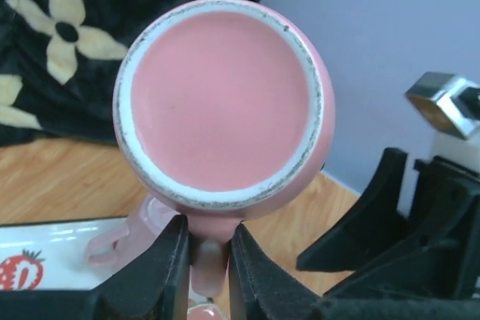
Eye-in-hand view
What's the round pink mug @ (223, 101)'s width?
Answer: 6 cm
